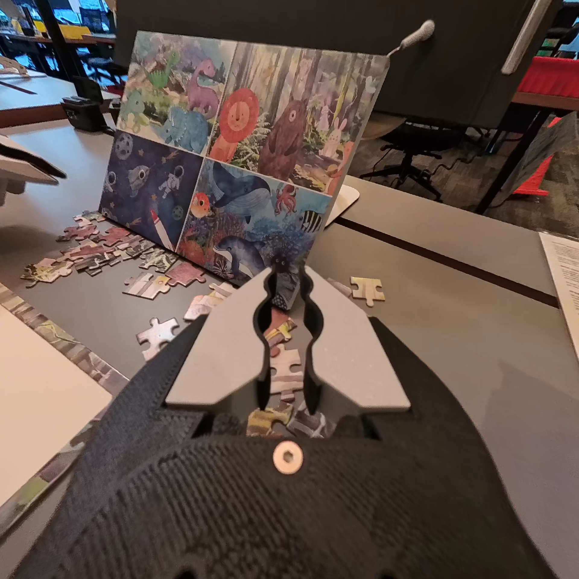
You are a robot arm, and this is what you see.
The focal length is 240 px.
1. I want the one farther from the camera, the printed sheet at (564, 282) or the surface at (495, 159).
the surface at (495, 159)
2. Depth of the surface at (79, 15) from the viewer?
365.7 centimeters
3. Can you tell how far the white puzzle board at (40, 376) is from the camera?
18.4 centimeters
4. I need the depth offset of the surface at (95, 39) relative to the surface at (397, 405), please.
216.5 centimeters
5. Say the depth of the surface at (426, 211).
39.9 centimeters
